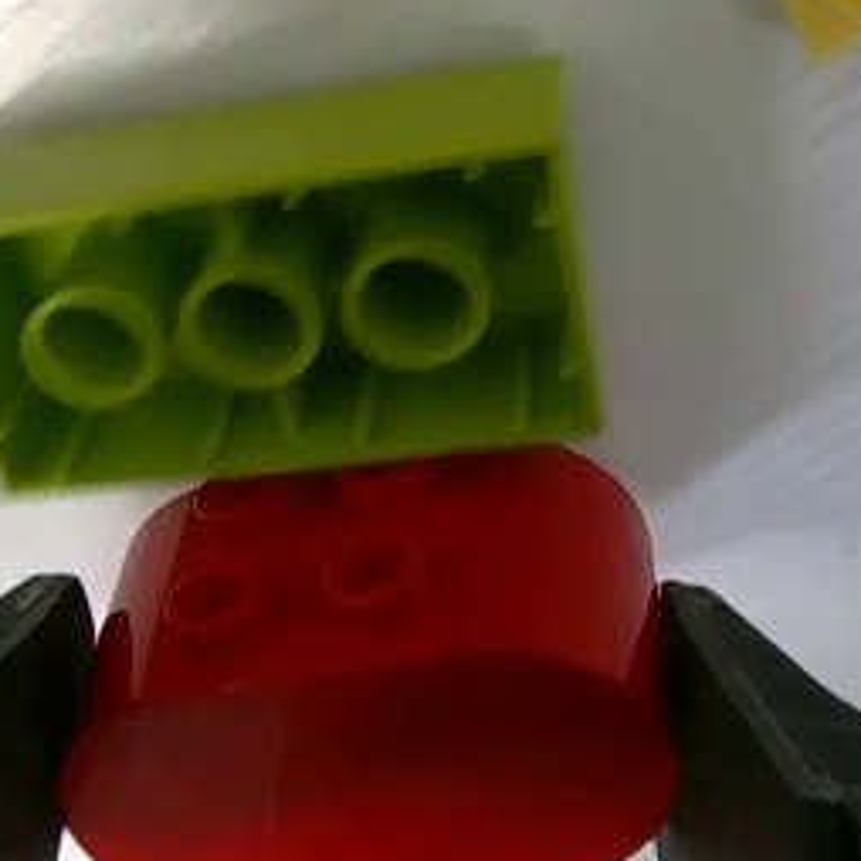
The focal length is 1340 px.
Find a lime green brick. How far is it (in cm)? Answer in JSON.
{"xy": [310, 283], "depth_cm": 12.3}
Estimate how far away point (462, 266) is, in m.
0.12
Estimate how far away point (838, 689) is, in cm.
17.7
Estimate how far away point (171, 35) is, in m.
0.13
